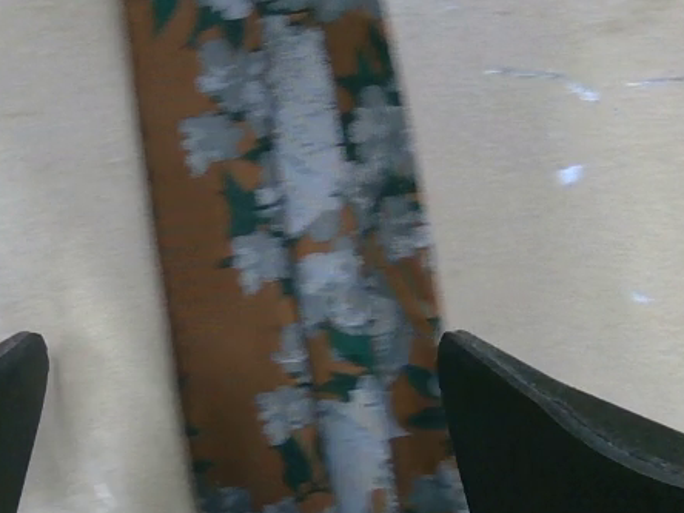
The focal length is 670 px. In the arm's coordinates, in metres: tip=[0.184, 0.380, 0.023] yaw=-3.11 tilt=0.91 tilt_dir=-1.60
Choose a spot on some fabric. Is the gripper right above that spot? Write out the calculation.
Fabric: at (291, 233)
Going straight down, the gripper lands at: (239, 342)
Gap right in the picture ≈ 0.013 m
Gap up in the picture ≈ 0.026 m
Picture right, in the arm's axes = (cos(yaw), sin(yaw)) = (cos(-3.11), sin(-3.11)) = (-1.000, -0.032)
Picture up, in the arm's axes = (-sin(yaw), cos(yaw)) = (0.032, -1.000)
Move = gap right × picture right + gap up × picture up = 0.013 × (-1.000, -0.032) + 0.026 × (0.032, -1.000) = (-0.012, -0.026) m
New position = tip + move = (0.184, 0.380) + (-0.012, -0.026) = (0.172, 0.354) m
Length of the move = √((-0.012)² + (-0.026)²) = 0.029 m
Lined up (within 0.02 m)? 0.029 ≥ 0.02, so no
